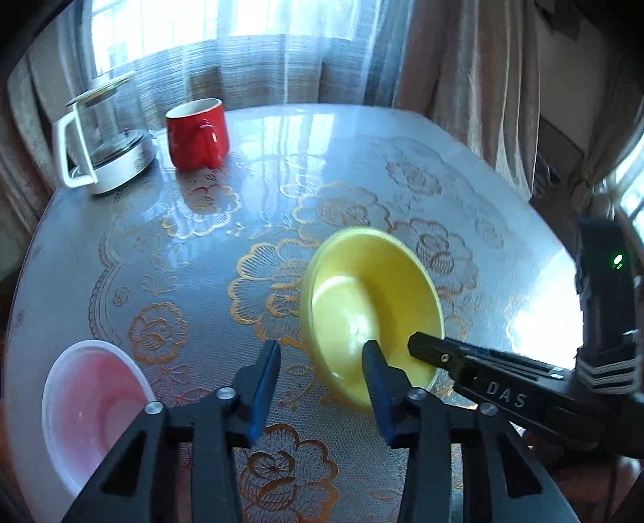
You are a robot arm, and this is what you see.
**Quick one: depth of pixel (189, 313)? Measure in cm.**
Roughly 18.4 centimetres.

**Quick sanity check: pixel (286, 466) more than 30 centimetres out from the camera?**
no

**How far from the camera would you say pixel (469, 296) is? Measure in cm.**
Estimated at 22.7 centimetres.

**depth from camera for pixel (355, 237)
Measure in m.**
That's 0.154 metres.

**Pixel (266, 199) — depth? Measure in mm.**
268 millimetres from the camera.

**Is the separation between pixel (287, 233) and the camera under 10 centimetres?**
no

